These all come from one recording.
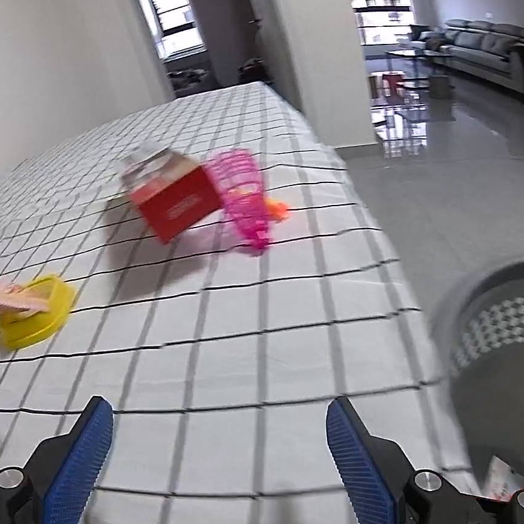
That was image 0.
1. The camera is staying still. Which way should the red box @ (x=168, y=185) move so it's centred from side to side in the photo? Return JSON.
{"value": "right"}
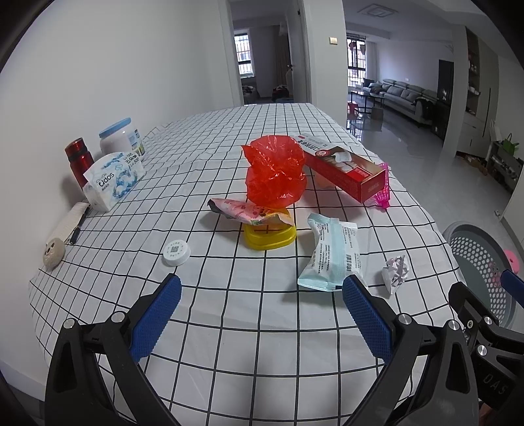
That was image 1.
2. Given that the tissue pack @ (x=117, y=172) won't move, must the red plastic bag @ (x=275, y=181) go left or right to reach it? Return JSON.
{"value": "left"}
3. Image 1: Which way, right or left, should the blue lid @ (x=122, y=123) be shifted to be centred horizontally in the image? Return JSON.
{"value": "right"}
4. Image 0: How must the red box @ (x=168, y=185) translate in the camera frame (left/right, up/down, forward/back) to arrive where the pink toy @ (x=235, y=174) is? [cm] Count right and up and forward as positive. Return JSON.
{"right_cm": 4.4, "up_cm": 1.7, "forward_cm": 2.5}
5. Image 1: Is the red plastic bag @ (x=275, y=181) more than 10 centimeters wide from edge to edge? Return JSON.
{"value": false}
